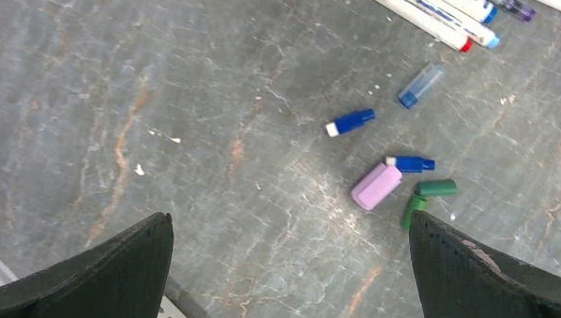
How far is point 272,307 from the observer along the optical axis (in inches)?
15.23

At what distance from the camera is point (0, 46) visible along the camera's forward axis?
0.384 meters

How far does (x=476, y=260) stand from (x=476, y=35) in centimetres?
27.5

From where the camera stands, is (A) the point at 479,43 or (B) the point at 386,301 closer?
(A) the point at 479,43

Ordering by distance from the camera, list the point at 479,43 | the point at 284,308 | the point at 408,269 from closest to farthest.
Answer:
the point at 479,43, the point at 408,269, the point at 284,308

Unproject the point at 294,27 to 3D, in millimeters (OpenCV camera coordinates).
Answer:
(12, -111, 344)

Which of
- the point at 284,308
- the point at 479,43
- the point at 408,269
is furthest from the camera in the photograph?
the point at 284,308

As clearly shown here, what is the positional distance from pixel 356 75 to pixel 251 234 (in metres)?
0.171

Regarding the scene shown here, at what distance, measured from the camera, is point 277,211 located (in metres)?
0.371

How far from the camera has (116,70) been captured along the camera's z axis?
0.372 m

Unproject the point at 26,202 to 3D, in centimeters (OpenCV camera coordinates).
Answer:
(-25.1, 4.3, 40.6)

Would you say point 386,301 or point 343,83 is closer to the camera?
point 343,83

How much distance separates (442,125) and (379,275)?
146 mm

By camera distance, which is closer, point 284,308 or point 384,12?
point 384,12

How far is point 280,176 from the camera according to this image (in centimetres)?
36.6

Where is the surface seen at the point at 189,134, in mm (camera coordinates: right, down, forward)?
(-82, -22, 371)

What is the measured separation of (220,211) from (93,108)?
152mm

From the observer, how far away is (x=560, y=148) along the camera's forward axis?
0.328 meters

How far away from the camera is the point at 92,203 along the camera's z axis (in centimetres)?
39.7

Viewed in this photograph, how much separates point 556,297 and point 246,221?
0.319 m

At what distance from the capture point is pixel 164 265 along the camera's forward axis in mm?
138

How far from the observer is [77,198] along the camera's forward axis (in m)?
0.398

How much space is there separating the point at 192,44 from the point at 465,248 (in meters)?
0.310
